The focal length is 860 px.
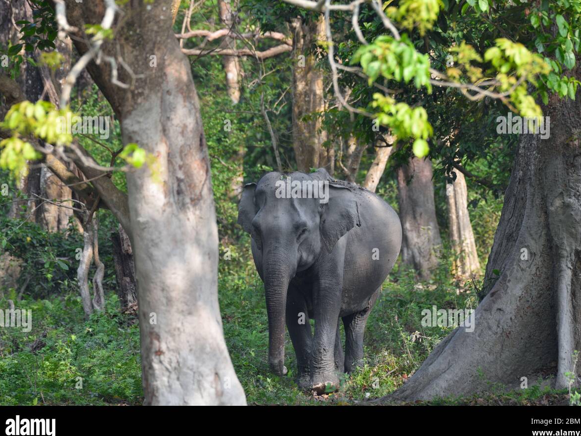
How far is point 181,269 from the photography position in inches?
270

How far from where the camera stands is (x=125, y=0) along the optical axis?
6.59 m

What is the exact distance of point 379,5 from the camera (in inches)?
267

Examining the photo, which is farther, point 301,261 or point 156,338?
point 301,261

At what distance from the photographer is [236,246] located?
932 inches

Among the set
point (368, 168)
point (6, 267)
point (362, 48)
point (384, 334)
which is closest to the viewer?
point (362, 48)

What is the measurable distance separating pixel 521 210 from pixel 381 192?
1576 cm

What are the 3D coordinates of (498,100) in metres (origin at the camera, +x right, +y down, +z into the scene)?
(2.74, -1.55, 11.28)

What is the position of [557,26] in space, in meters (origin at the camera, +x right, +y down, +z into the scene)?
(2.96, -2.12, 9.48)

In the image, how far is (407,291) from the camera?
1623cm

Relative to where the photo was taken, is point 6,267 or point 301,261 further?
point 6,267

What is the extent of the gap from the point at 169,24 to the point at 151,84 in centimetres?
66

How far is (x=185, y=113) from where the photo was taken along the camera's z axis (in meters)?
7.07

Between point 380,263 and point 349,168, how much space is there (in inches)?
192

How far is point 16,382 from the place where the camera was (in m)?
10.0

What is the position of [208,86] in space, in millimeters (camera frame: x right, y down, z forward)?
(-2417, -3883, 25466)

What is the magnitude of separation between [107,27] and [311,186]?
5.70 meters

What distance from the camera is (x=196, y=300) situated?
6945 millimetres

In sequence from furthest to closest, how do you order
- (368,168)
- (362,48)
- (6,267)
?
(368,168), (6,267), (362,48)

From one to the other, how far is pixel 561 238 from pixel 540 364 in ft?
4.79

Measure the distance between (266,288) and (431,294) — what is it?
5787 millimetres

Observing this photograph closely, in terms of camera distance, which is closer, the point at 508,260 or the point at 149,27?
the point at 149,27
